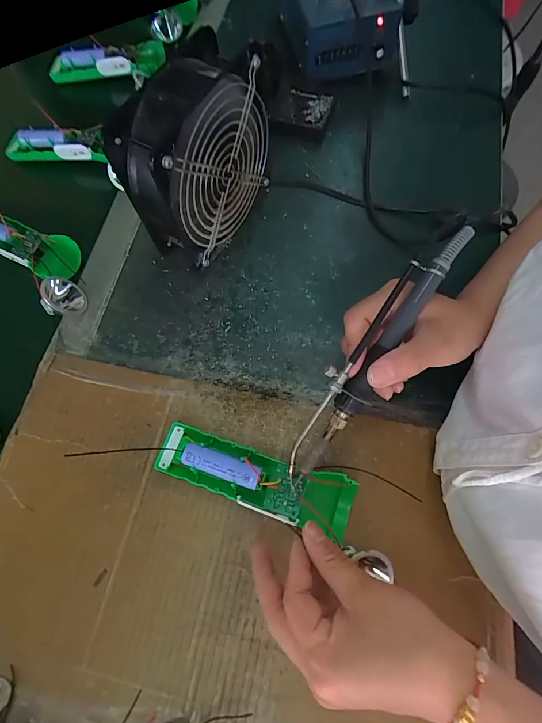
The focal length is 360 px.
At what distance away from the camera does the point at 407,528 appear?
29.1cm

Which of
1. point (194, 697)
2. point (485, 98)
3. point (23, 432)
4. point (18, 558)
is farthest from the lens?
point (485, 98)

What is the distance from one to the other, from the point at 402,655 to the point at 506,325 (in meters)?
0.205

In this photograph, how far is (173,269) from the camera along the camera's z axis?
37.3 centimetres

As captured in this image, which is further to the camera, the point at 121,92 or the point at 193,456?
the point at 121,92

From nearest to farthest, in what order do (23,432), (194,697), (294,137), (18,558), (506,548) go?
(506,548) → (194,697) → (18,558) → (23,432) → (294,137)

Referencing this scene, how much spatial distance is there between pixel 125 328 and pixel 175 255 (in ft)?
0.297

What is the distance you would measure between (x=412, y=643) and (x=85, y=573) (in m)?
0.239

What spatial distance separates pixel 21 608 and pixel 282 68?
1.772 feet

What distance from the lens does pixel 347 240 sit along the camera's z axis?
386 mm

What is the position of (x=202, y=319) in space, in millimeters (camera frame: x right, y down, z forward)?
(-69, -42, 362)

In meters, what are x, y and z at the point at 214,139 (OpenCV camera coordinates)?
(-0.044, -0.172, 0.280)

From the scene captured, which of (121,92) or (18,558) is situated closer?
(18,558)

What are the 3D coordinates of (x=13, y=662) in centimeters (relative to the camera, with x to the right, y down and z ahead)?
(-18.8, 22.0, 26.5)

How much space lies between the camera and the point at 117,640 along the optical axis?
27.1 centimetres

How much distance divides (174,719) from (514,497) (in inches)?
10.71

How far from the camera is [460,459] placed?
25.1 centimetres

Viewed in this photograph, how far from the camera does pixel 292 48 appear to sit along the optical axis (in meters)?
0.381

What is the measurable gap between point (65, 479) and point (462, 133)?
24.28 inches

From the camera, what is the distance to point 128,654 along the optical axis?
268mm

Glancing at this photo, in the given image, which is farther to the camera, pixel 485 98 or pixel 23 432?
pixel 485 98

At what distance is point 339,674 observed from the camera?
18.7 centimetres

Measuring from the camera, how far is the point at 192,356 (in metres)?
0.350
